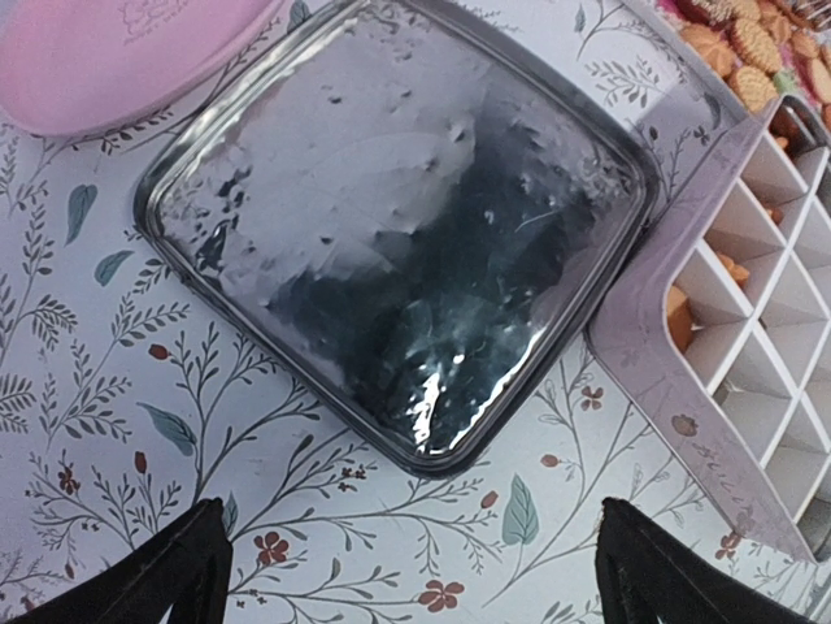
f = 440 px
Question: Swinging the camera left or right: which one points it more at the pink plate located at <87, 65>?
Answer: left

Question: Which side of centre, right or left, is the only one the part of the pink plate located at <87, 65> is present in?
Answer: left

